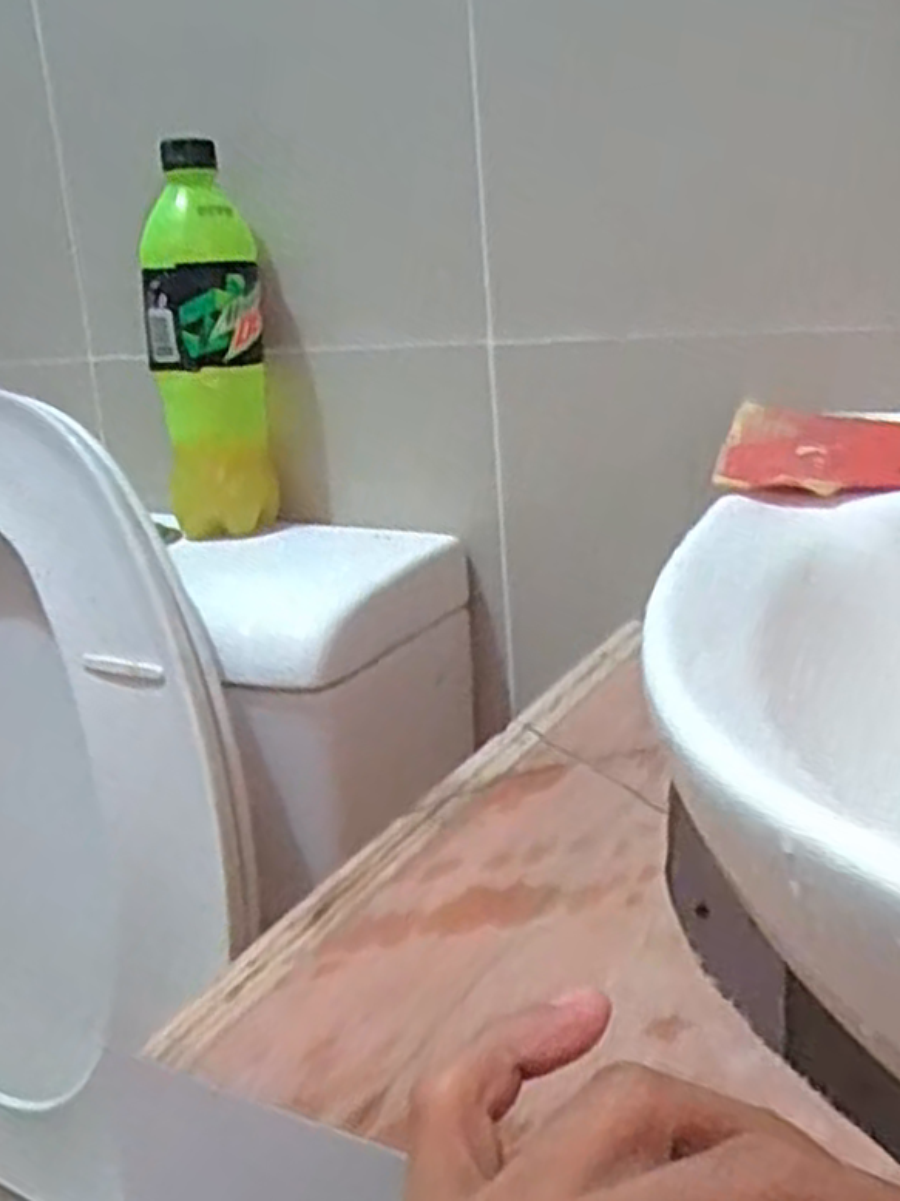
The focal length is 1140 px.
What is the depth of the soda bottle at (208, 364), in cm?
62.2
